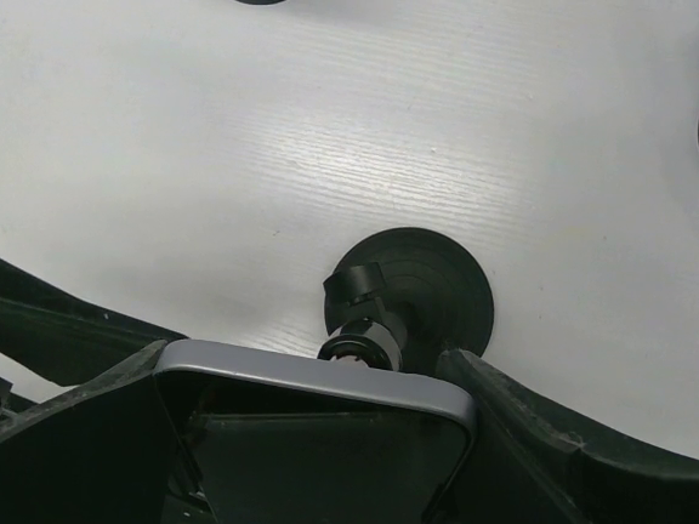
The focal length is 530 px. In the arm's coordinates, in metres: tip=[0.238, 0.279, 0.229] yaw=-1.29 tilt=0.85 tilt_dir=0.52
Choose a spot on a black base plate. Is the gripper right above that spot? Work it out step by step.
Black base plate: pixel (437, 294)
Going straight down, the gripper lands at: (312, 352)
Offset right in the image ≈ 0.025 m
Offset up in the image ≈ 0.003 m
Image right, in the arm's axes = (cos(yaw), sin(yaw)) = (cos(-1.29), sin(-1.29)) = (0.277, -0.961)
Image up, in the arm's axes = (-sin(yaw), cos(yaw)) = (0.961, 0.277)
Move = offset right × image right + offset up × image up = 0.025 × (0.277, -0.961) + 0.003 × (0.961, 0.277) = (0.010, -0.023) m
Goal = tip + move = (0.238, 0.279) + (0.010, -0.023) = (0.248, 0.256) m
Length of the move = √(0.010² + (-0.023)²) = 0.025 m
Lined up (within 0.02 m)? 0.025 ≥ 0.02, so no
